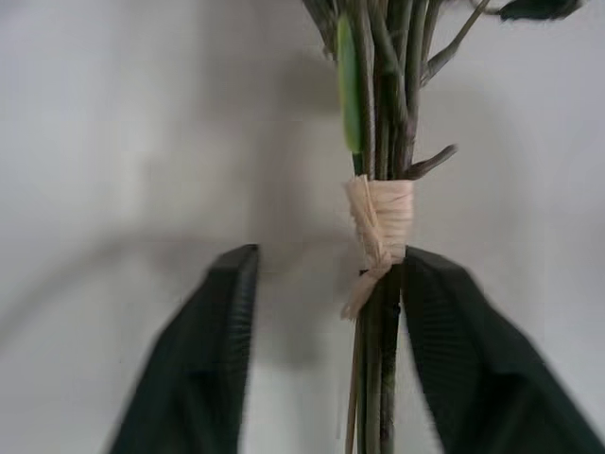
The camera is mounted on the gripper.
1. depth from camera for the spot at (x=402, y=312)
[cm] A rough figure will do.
10 centimeters
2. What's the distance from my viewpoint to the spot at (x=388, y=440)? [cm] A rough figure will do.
10 centimeters
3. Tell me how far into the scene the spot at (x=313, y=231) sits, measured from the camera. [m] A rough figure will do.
0.12 meters
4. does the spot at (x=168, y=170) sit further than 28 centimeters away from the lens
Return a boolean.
False
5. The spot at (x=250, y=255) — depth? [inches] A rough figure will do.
4 inches
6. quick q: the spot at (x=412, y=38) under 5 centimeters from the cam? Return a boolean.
False
